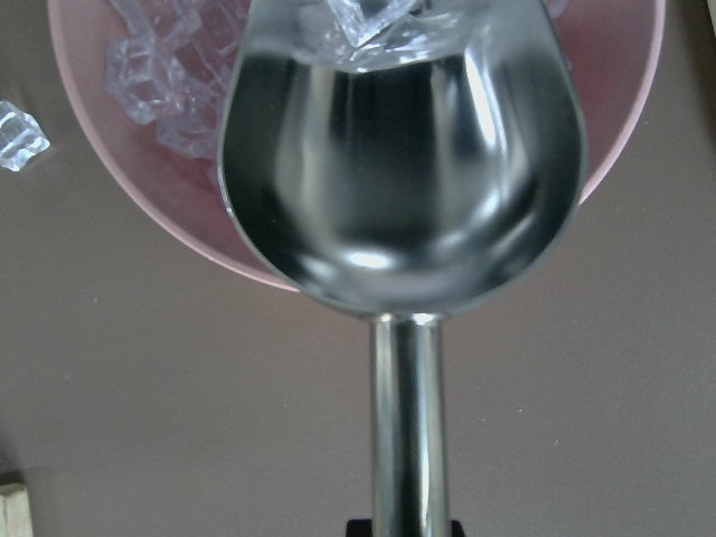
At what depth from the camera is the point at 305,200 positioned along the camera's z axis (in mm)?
160

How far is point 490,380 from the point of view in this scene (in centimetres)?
25.4

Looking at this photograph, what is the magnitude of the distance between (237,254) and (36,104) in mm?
173

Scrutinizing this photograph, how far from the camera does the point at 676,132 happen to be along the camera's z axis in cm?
26.7

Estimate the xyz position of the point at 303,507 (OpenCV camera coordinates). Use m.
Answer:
(-0.027, 0.115, 0.246)

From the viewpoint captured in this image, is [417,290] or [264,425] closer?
[417,290]

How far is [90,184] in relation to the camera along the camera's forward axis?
0.256 metres

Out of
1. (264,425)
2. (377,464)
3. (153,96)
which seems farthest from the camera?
(264,425)

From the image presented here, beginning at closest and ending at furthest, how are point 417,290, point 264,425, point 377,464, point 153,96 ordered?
point 377,464
point 417,290
point 153,96
point 264,425

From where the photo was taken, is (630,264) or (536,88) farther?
(630,264)

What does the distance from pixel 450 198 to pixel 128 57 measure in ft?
0.421

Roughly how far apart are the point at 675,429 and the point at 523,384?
3.11 inches

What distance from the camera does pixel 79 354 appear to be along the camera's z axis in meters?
0.250

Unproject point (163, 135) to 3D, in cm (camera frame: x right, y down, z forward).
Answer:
(-7.4, -5.0, 19.6)

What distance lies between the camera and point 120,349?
0.821 feet

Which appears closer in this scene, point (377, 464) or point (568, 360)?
point (377, 464)

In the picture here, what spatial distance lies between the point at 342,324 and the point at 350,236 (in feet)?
0.339

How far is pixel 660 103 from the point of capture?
10.53 inches

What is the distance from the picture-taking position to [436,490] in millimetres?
103

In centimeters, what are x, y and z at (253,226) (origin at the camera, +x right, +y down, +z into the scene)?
(-3.1, -1.2, 14.9)

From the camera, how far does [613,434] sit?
0.253 m

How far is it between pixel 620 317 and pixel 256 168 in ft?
0.652

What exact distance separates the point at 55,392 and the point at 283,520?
12.6 centimetres
